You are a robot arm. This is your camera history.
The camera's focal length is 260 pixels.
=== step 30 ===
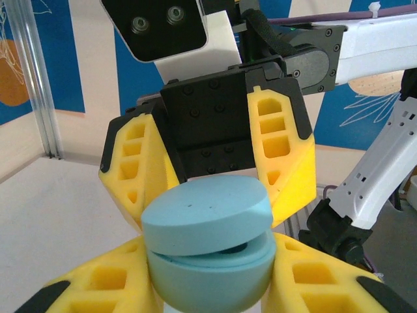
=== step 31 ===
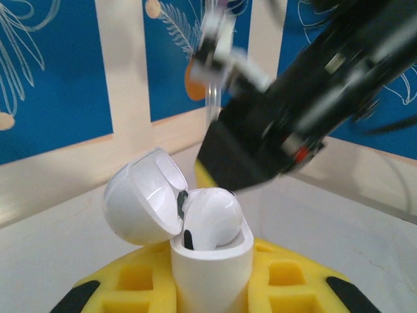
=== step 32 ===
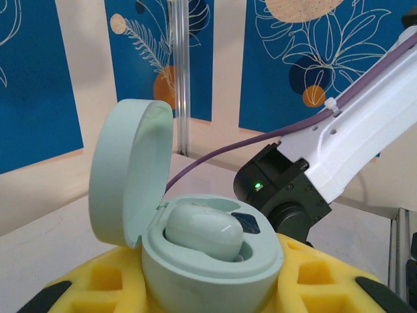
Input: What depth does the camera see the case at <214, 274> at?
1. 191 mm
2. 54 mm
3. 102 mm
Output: 2
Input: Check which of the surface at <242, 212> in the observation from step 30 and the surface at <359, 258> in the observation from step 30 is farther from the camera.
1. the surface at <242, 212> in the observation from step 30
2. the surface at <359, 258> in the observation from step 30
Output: 2
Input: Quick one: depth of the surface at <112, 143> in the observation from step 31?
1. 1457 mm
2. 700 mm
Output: 2
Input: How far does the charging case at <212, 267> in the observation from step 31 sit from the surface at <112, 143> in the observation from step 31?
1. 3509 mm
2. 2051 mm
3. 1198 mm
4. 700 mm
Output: 4
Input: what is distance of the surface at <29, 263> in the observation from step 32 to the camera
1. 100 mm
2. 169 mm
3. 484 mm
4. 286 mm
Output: 3
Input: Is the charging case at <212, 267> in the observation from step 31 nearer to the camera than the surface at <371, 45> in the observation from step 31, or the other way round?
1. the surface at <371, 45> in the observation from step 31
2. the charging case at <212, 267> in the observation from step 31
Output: 2
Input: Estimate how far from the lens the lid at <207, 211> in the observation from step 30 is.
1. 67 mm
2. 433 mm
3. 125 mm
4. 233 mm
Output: 1
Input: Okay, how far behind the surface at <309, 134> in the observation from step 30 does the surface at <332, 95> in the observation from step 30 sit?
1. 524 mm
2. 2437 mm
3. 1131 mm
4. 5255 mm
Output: 1
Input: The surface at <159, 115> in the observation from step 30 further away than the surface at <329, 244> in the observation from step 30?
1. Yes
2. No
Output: 2
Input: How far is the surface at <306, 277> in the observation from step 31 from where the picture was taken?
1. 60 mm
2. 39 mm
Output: 1
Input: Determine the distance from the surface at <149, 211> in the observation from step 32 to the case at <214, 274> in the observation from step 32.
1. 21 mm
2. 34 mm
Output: 2
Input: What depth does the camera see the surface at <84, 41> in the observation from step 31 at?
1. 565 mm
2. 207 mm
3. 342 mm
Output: 1
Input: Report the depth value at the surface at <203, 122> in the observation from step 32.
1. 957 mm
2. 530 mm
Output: 1
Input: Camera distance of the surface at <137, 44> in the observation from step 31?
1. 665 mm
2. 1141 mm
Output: 1
